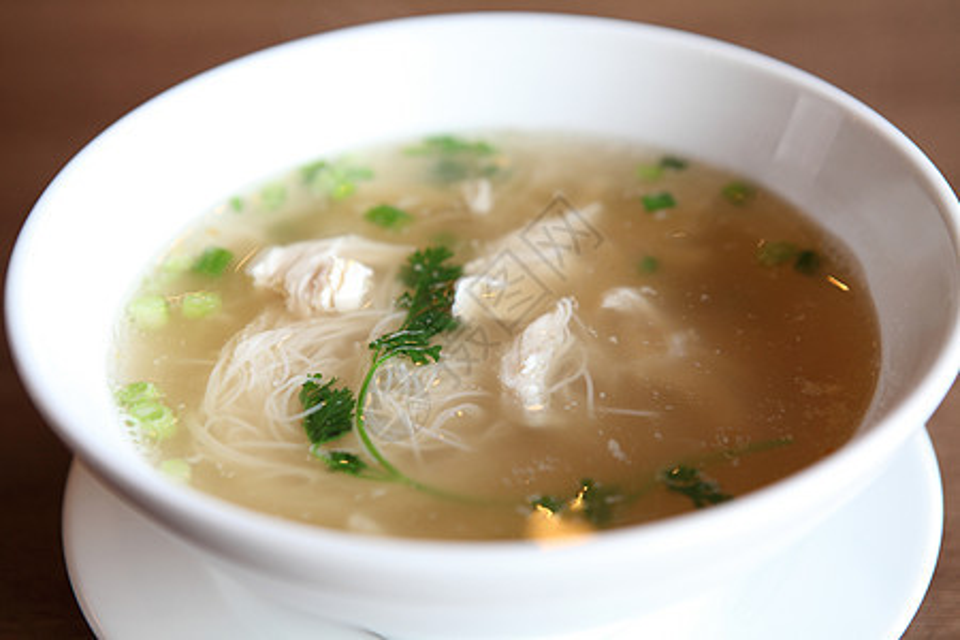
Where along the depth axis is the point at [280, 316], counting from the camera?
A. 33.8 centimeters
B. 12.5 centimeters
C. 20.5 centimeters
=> A. 33.8 centimeters
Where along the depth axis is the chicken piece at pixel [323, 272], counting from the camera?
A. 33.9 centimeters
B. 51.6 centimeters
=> A. 33.9 centimeters
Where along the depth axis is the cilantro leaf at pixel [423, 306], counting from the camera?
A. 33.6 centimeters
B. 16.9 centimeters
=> A. 33.6 centimeters
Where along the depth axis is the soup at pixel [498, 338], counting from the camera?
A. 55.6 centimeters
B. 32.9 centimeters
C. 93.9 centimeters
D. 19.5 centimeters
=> B. 32.9 centimeters
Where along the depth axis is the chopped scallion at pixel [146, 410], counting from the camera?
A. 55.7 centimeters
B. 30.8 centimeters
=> B. 30.8 centimeters
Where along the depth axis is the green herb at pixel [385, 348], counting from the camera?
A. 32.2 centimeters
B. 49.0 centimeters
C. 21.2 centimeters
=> A. 32.2 centimeters
